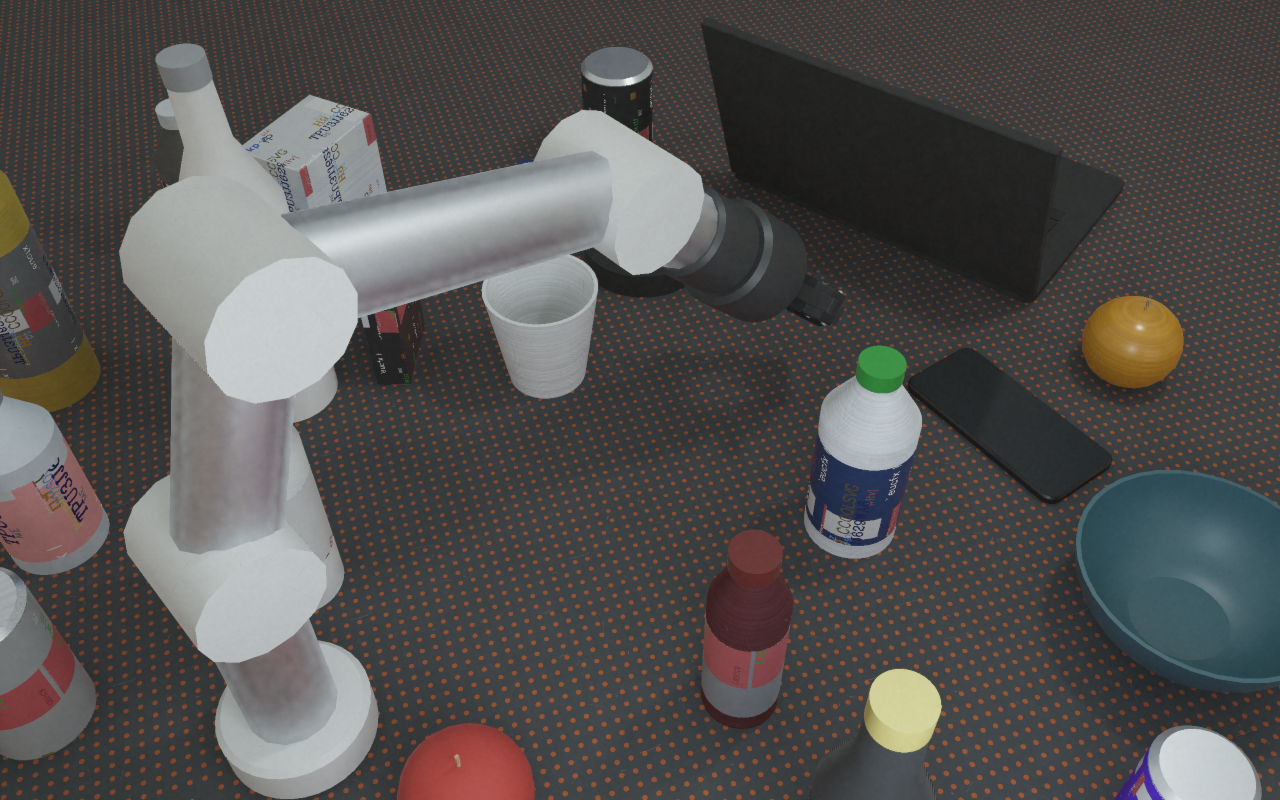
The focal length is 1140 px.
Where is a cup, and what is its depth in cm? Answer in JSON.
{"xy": [549, 346], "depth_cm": 86.8}
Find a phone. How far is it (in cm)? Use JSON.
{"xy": [1010, 425], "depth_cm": 88.8}
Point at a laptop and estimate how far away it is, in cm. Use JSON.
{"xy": [903, 165], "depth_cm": 94.4}
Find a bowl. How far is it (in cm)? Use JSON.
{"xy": [1186, 577], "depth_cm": 79.4}
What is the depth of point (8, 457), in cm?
73.2
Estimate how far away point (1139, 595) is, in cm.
78.5
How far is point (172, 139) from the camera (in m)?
0.95
